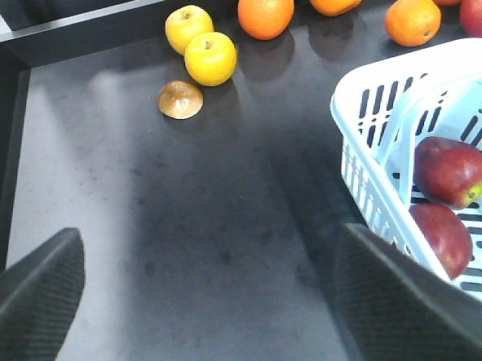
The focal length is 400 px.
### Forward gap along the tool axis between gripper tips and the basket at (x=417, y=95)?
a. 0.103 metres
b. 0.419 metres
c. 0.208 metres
c

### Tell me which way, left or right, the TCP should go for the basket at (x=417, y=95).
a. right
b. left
a

